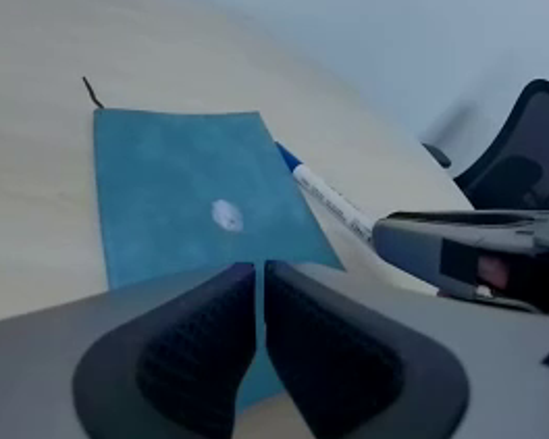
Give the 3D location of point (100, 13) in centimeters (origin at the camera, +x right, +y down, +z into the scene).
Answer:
(-23.4, -25.5, 31.5)

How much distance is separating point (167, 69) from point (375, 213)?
0.904ft

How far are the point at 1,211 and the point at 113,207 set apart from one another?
6.7 cm

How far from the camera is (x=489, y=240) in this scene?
0.455 ft

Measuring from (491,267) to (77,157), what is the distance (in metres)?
0.252

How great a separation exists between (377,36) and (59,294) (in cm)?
94.8

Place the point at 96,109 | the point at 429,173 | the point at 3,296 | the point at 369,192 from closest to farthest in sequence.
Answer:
the point at 3,296 < the point at 96,109 < the point at 369,192 < the point at 429,173

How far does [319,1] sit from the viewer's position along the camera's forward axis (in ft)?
2.138

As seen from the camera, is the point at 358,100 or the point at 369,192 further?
the point at 358,100

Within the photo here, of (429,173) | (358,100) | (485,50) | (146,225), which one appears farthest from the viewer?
(485,50)

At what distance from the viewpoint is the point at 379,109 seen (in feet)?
1.823

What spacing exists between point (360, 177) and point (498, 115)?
4.700 ft

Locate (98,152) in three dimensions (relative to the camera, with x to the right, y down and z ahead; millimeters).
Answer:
(-122, -40, 197)

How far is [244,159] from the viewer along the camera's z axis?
25.6cm

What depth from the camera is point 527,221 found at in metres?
0.150

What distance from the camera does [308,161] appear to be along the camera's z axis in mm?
325

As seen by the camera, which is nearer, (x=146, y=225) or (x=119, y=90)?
(x=146, y=225)

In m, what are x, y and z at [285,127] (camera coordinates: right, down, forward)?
(0.014, -0.103, 0.346)

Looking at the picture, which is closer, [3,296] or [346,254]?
[3,296]

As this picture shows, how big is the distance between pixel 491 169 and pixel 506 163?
0.057 metres

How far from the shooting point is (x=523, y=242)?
0.127 metres

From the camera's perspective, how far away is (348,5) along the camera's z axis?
0.681 meters

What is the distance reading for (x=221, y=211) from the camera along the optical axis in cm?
21.7
